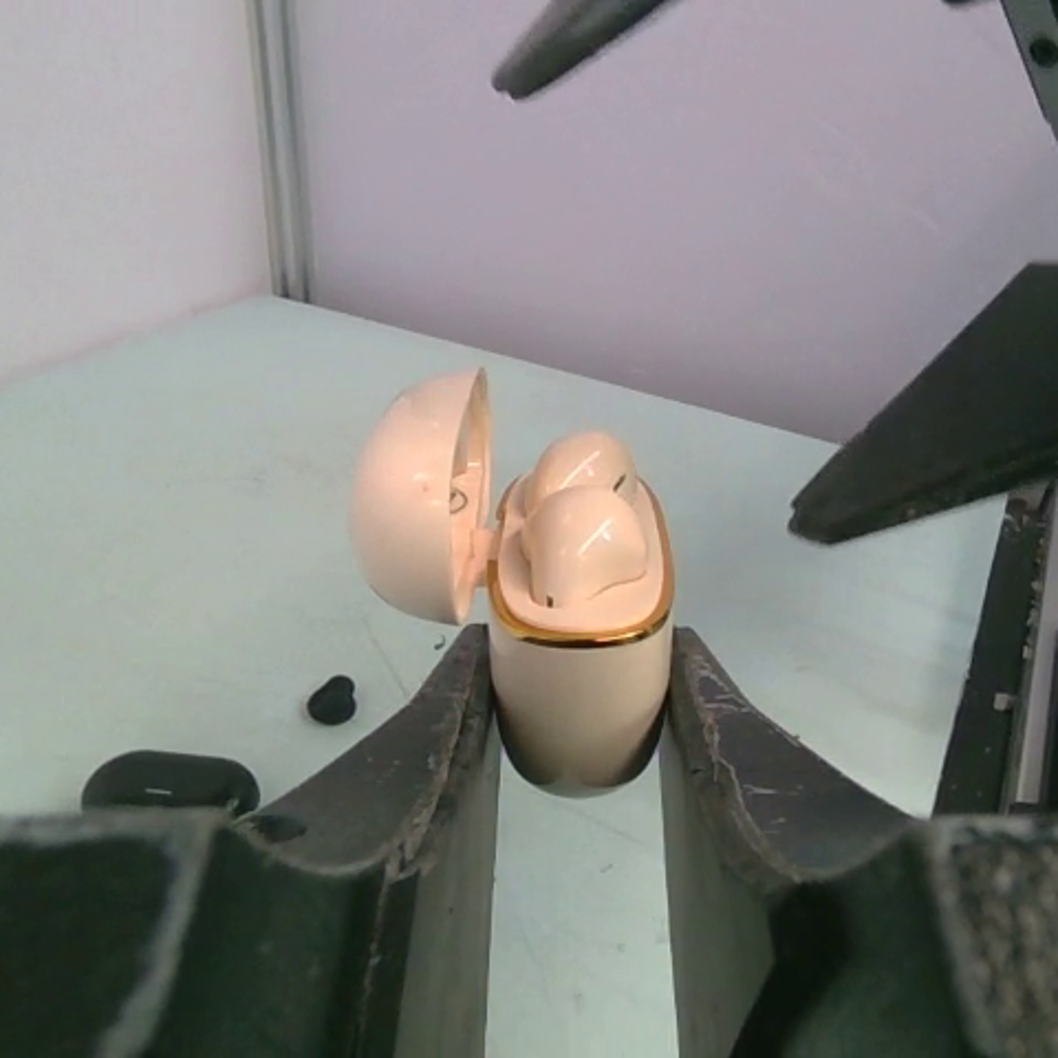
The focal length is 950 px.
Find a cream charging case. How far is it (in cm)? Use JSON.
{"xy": [583, 649], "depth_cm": 10.5}
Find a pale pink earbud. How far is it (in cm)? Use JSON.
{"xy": [583, 534], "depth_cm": 10.9}
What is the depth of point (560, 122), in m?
0.77
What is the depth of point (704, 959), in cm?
8.5
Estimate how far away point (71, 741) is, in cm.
41.3
